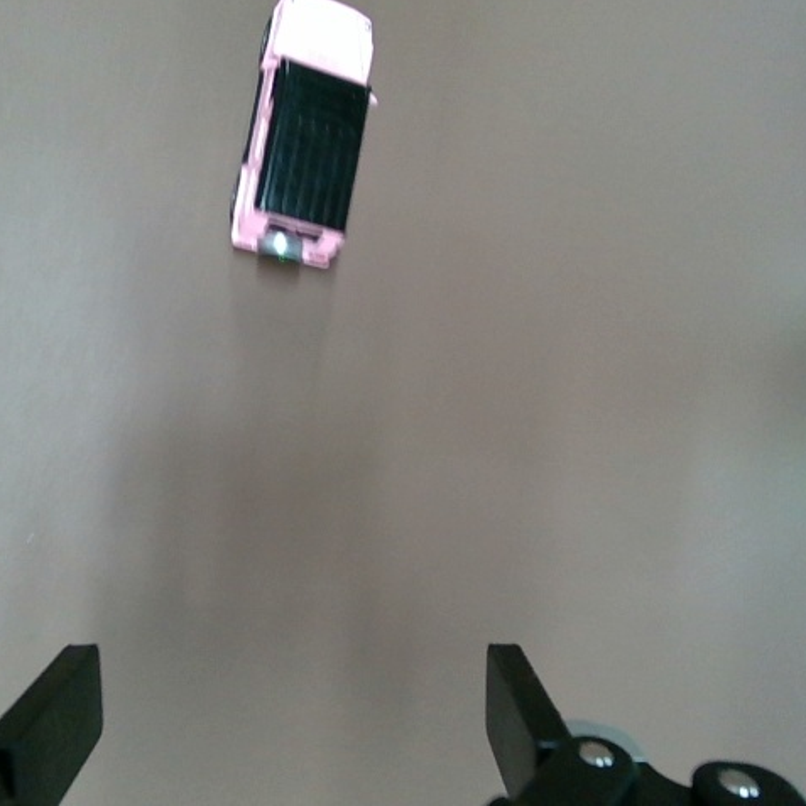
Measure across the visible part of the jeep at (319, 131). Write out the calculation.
True span ≈ 5.0 cm
Opposite edges: (252, 119), (362, 139)
Span in pixels = √((362 - 252)² + (139 - 119)²) = 112 px
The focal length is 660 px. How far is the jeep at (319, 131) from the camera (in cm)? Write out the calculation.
Distance from the camera = focal length · true span / span in pixels = 660 · 5.0 / 112 = 29.5 cm
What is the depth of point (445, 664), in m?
0.366
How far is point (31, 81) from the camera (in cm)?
29.5
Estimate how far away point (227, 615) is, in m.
0.328
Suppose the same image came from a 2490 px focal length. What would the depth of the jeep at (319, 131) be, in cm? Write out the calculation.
Distance from the camera = focal length · true span / span in pixels = 2490 · 5.0 / 112 = 111.2 cm
